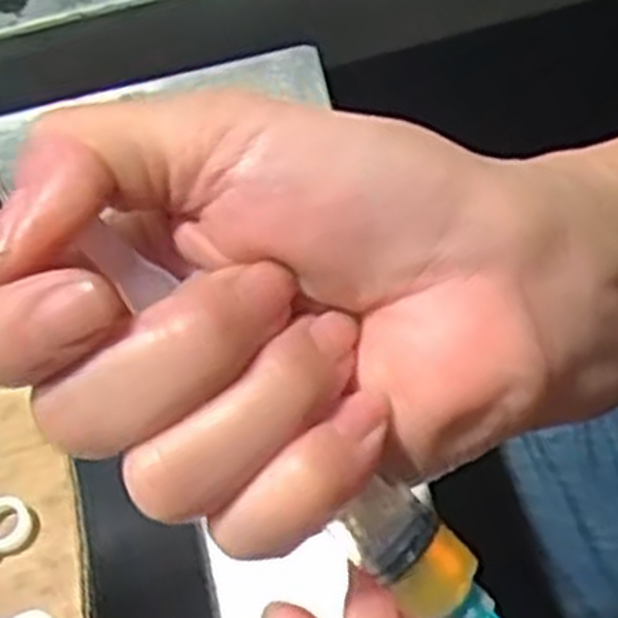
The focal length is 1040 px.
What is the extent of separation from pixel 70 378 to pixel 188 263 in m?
0.04

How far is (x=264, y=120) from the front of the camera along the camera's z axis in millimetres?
195

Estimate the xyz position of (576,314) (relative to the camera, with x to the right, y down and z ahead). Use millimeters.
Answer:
(54, 1, 207)

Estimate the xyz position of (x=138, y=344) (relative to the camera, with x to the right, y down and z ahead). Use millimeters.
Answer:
(-28, 5, 182)

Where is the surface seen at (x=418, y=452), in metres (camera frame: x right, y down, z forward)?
(0.021, 0.027, 0.202)

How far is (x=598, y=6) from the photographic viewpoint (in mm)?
527

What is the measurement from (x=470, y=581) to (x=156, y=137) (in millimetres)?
102

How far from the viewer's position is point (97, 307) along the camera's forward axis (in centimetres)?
17.8

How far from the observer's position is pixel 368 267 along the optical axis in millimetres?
194

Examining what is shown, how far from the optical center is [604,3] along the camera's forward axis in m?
0.53

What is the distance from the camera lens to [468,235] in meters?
0.20

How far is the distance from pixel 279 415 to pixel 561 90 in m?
0.41

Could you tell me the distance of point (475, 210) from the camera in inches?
7.76

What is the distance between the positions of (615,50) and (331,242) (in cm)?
40.3

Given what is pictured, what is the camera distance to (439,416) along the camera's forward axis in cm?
19.8

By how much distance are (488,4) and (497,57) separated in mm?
32

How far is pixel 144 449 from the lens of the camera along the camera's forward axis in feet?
0.61
